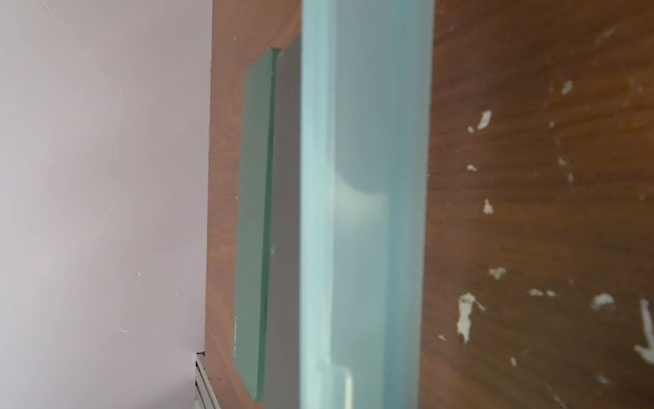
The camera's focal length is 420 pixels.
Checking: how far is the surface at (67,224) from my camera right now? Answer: 59.7 cm.
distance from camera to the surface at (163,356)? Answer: 65.8 cm.
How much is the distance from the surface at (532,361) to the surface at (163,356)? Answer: 66.4 cm.
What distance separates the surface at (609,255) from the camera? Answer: 9.0 cm.
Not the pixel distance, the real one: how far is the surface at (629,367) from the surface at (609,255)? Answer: 2.2 cm.
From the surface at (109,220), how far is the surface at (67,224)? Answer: 5.3 cm.
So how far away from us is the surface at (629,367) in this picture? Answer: 8.4 cm.
